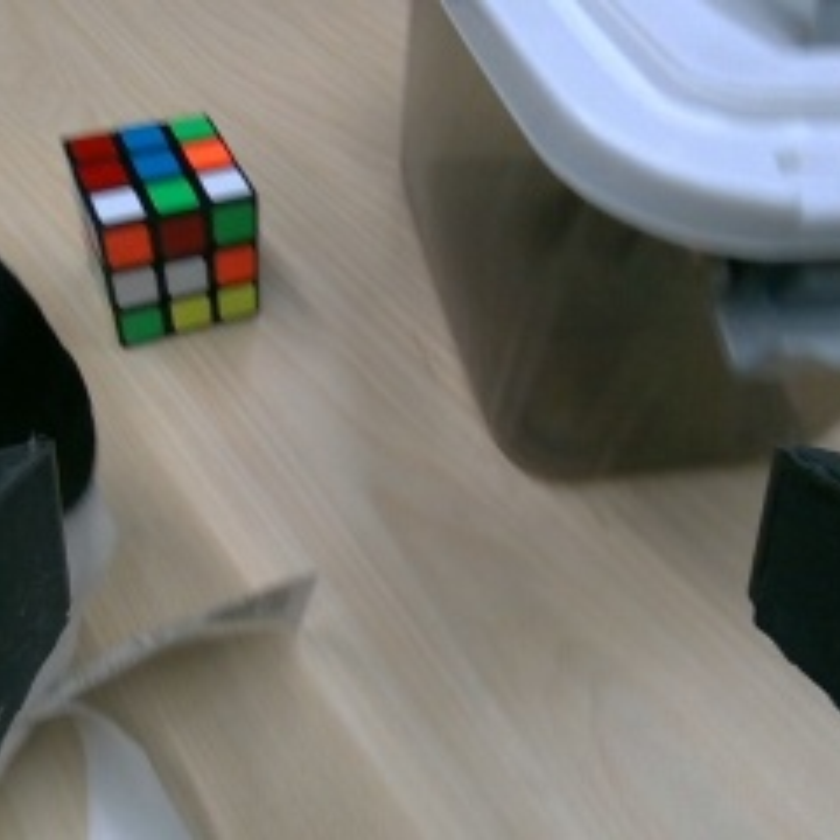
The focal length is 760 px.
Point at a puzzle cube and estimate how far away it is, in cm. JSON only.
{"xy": [166, 187], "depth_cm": 25.8}
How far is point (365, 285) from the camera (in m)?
0.319
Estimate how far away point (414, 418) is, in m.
0.277
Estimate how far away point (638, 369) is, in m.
0.208
